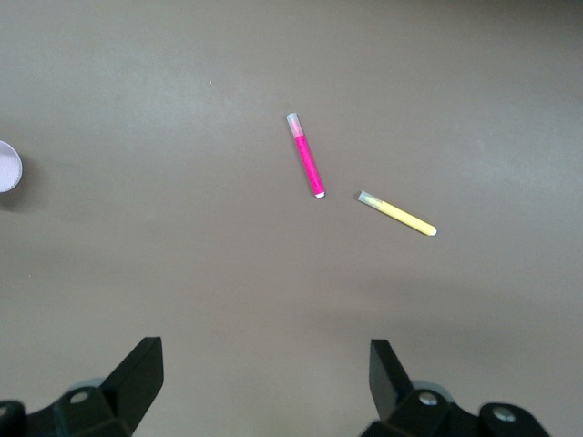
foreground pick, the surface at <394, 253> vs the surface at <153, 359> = The surface at <153, 359>.
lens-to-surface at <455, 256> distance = 56.4 cm.
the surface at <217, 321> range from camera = 58.3 cm.
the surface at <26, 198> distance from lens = 55.8 cm.
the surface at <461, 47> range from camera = 51.9 cm.
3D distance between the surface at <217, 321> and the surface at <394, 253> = 31.1 cm.
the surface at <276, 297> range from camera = 57.7 cm.
